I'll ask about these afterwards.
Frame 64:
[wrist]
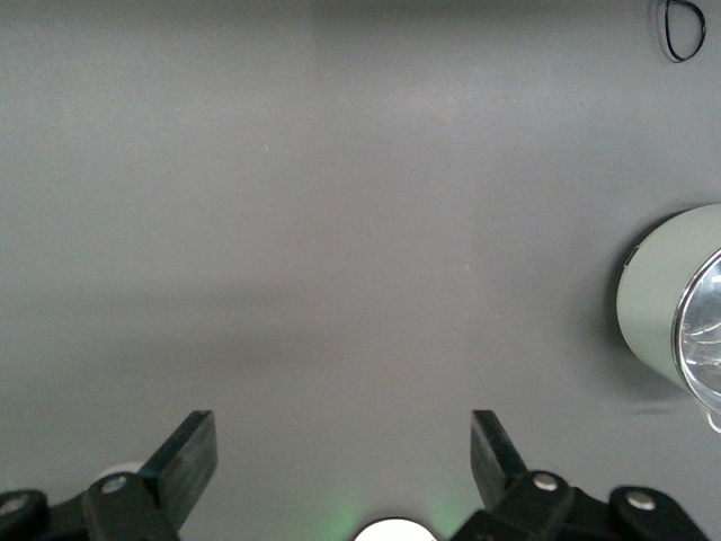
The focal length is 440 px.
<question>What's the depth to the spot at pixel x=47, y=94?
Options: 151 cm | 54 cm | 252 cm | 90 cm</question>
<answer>54 cm</answer>
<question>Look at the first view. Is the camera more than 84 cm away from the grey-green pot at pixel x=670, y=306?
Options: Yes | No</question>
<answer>No</answer>
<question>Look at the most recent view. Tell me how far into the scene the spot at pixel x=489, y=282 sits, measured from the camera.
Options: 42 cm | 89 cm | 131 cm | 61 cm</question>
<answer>61 cm</answer>
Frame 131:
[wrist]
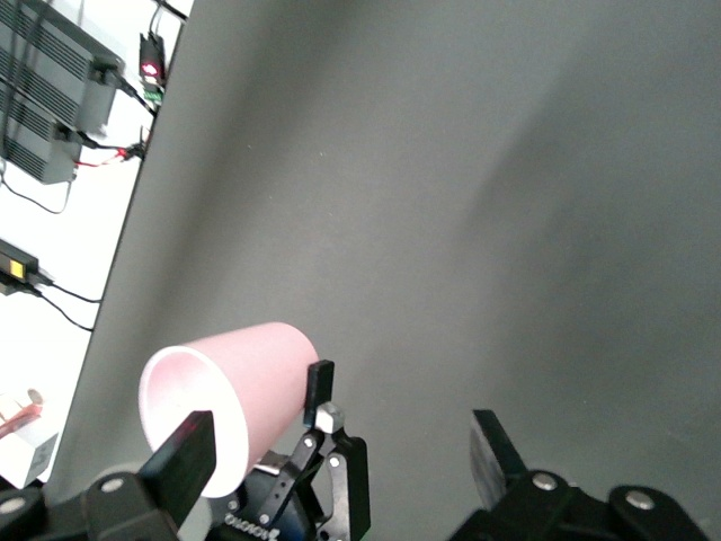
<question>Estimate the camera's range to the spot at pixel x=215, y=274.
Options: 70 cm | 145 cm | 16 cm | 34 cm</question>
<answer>70 cm</answer>
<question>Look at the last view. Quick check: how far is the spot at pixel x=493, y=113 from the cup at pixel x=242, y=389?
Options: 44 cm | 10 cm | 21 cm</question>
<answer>44 cm</answer>
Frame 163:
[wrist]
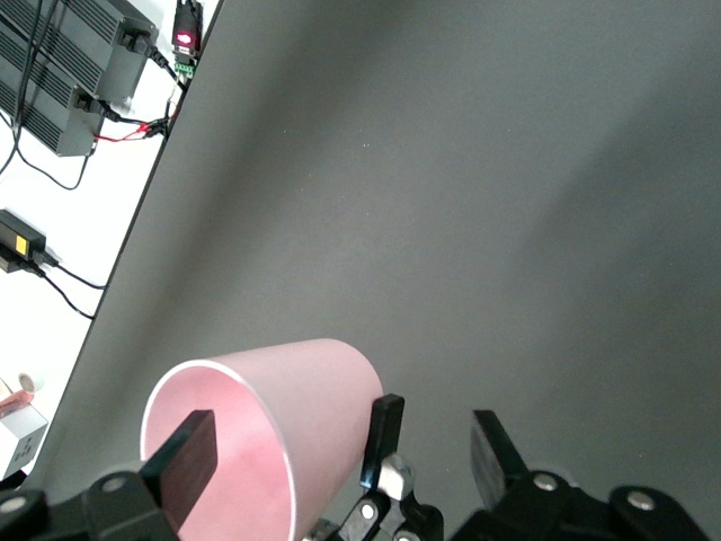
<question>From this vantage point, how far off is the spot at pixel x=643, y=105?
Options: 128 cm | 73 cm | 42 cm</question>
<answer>42 cm</answer>
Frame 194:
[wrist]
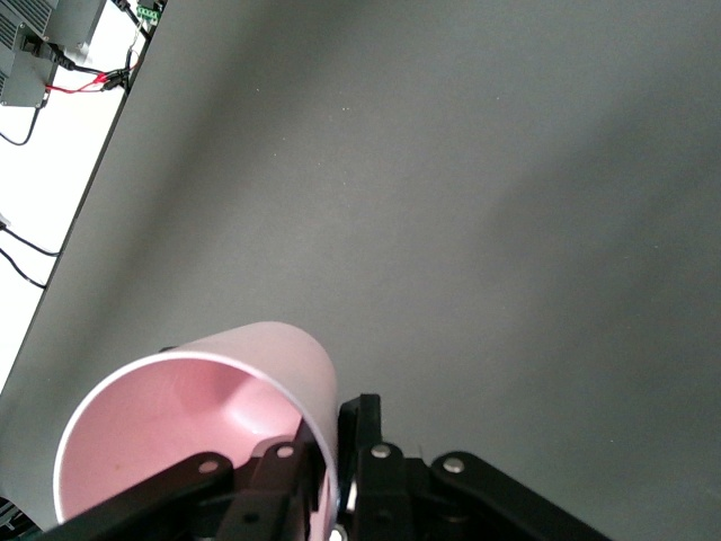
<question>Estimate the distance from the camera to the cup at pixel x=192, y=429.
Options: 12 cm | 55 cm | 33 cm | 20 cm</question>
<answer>20 cm</answer>
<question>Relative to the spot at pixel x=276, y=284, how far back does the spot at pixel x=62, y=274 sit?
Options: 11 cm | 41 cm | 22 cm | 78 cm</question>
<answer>11 cm</answer>
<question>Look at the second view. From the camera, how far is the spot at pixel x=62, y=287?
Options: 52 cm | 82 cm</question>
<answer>82 cm</answer>
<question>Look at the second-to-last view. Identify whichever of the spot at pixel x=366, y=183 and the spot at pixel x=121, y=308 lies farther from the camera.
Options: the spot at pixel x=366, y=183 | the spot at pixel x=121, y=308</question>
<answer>the spot at pixel x=121, y=308</answer>
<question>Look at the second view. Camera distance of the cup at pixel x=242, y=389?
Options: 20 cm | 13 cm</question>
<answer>20 cm</answer>
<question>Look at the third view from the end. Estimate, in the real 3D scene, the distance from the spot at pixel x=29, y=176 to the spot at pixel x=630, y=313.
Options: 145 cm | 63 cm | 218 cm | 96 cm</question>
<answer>96 cm</answer>
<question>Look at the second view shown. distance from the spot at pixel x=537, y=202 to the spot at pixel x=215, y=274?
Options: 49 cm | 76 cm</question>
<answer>49 cm</answer>
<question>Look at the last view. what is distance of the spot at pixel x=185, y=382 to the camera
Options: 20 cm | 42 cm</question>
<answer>20 cm</answer>
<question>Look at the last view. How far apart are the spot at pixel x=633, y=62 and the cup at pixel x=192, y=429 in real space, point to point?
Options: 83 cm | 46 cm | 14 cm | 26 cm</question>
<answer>46 cm</answer>
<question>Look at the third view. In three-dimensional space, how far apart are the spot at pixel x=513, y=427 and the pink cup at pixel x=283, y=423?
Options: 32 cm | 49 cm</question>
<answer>49 cm</answer>
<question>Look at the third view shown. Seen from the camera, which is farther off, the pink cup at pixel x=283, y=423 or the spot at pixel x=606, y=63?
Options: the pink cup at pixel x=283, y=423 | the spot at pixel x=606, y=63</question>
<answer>the spot at pixel x=606, y=63</answer>
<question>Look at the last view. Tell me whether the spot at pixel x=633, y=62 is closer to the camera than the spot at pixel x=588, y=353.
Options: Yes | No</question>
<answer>Yes</answer>
